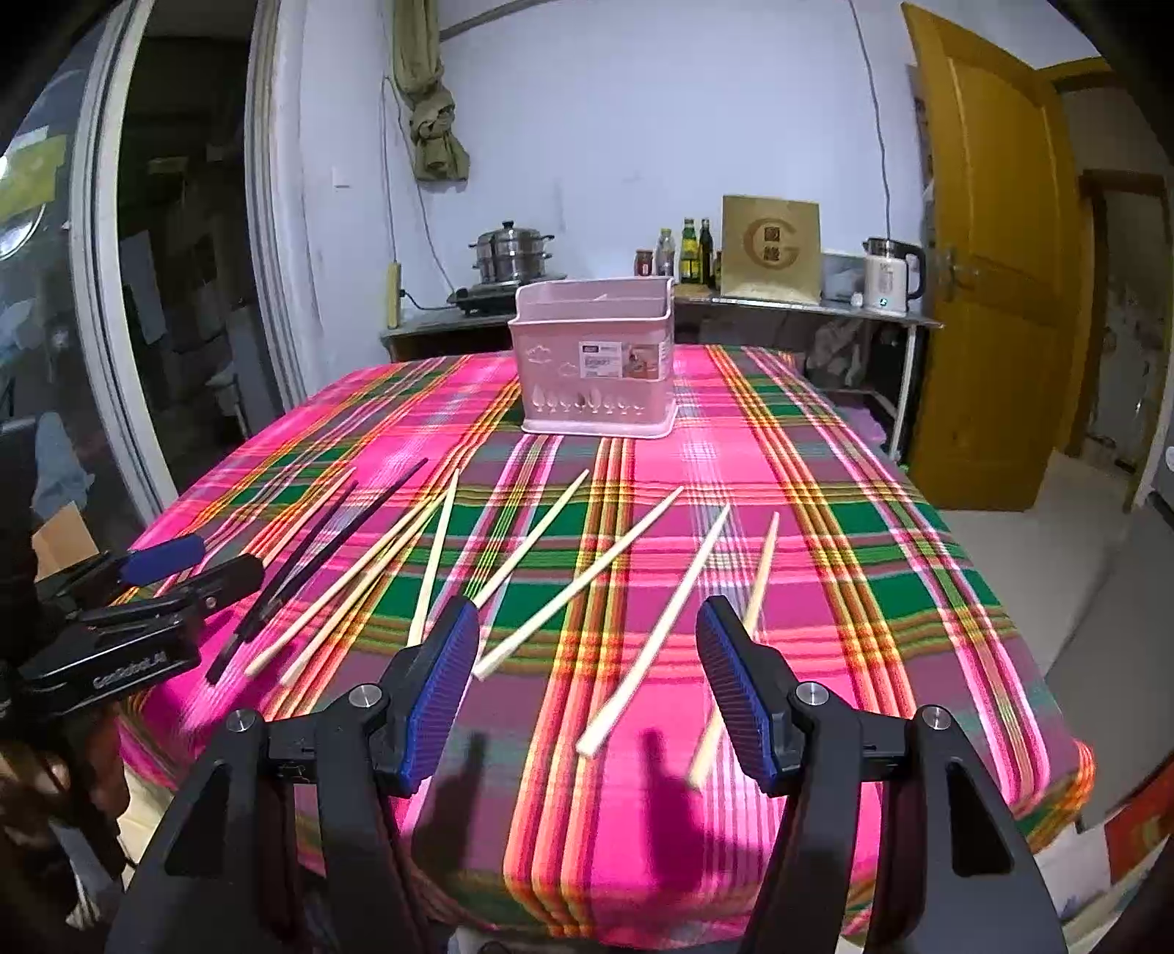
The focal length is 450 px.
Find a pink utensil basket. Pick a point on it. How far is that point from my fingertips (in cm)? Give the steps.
Where the fingertips would meet: at (588, 616), depth ≈ 12.9 cm
Pink utensil basket: at (593, 346), depth ≈ 37.9 cm
Forward = object depth − fingertip depth = 37.9 − 12.9 = 25.0 cm
Right of the fingertips ≈ 0.7 cm
Down from the fingertips ≈ -16.4 cm
Straight-line distance = √(forward² + right² + down²) = √(25.0² + 0.7² + (-16.4)²) = 29.9 cm
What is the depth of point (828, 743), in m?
0.058
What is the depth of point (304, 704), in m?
0.176
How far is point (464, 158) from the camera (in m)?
1.419
